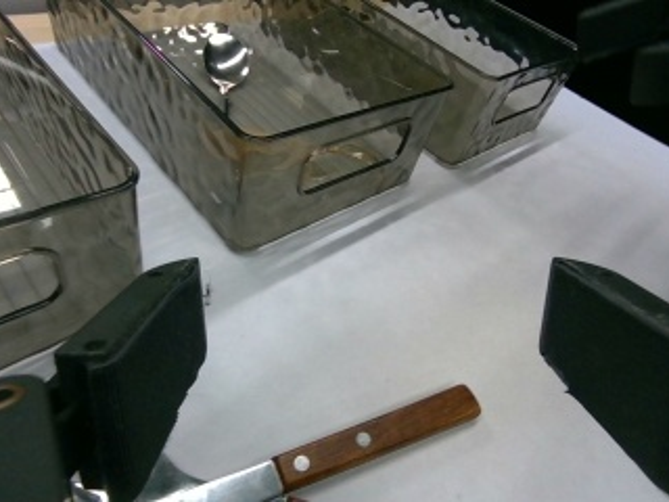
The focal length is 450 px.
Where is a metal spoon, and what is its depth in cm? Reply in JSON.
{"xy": [226, 51], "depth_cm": 34.9}
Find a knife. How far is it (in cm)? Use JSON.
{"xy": [333, 454], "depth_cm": 17.7}
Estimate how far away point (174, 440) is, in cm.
17.7
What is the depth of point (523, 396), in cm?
22.7
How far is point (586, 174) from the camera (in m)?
0.40
